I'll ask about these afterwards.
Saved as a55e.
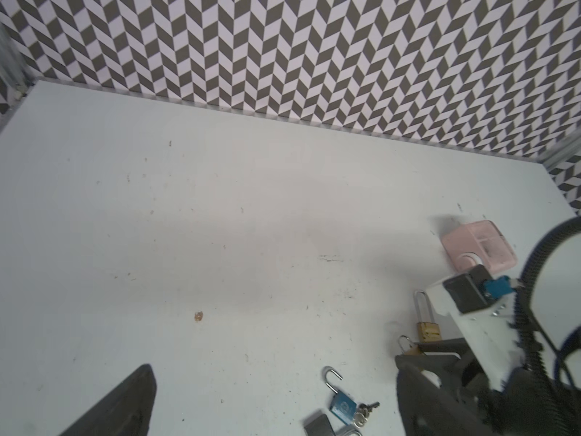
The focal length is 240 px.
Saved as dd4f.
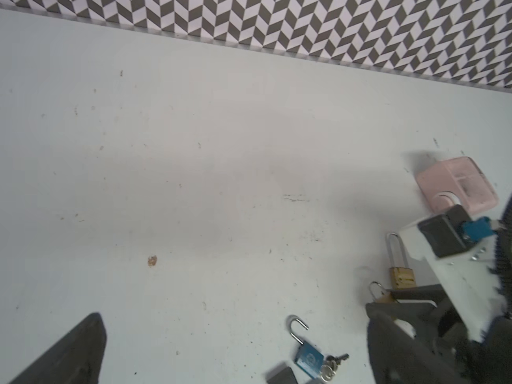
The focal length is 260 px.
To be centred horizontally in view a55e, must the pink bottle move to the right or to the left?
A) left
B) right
A
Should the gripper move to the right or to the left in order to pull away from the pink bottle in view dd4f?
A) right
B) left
B
